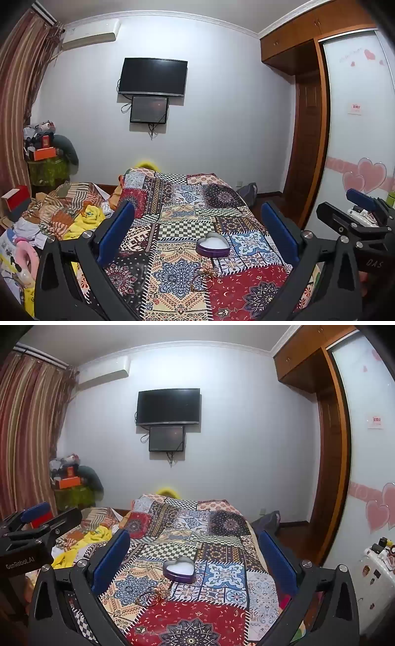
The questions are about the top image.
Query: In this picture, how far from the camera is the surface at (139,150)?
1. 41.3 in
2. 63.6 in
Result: 2. 63.6 in
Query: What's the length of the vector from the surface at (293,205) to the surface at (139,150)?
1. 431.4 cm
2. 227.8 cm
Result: 2. 227.8 cm
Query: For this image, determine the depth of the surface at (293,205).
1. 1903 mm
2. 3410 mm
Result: 1. 1903 mm
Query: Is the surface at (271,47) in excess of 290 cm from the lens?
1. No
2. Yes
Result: 1. No
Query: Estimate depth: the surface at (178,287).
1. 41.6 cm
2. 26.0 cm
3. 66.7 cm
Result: 2. 26.0 cm
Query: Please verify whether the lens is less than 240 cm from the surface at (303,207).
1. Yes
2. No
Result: 1. Yes
